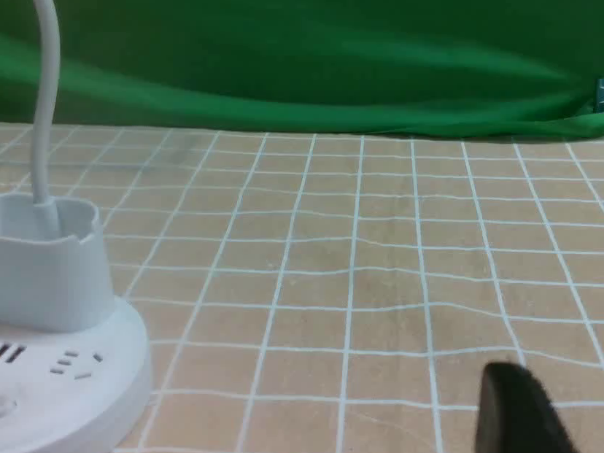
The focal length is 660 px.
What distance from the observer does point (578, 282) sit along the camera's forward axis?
43.6cm

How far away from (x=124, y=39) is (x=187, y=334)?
0.390 m

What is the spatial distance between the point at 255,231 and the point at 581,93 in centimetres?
37.6

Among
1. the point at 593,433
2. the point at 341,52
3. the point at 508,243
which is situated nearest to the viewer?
the point at 593,433

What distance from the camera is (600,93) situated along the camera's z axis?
0.640 m

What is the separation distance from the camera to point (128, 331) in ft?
1.143

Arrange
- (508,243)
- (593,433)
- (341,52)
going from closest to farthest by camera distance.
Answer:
1. (593,433)
2. (508,243)
3. (341,52)

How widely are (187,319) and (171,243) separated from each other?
8.7 centimetres

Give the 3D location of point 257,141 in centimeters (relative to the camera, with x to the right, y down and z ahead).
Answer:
(-4.1, -7.9, 61.7)

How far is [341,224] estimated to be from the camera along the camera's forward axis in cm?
50.0

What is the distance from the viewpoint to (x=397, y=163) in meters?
0.585

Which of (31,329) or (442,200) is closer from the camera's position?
(31,329)

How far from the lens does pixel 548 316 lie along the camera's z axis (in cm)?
40.5

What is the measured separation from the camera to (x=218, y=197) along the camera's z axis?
20.93 inches

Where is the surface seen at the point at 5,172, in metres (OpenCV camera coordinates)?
(-0.264, -0.048, 0.603)

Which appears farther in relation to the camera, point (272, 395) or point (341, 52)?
point (341, 52)

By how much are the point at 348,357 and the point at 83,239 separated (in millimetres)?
156

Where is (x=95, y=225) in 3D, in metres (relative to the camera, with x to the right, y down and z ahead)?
(-0.104, -0.001, 0.339)

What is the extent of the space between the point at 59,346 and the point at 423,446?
185 millimetres

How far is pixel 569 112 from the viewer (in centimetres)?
65.6

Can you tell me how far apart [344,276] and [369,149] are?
20.1cm

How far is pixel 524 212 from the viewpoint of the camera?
0.516 m
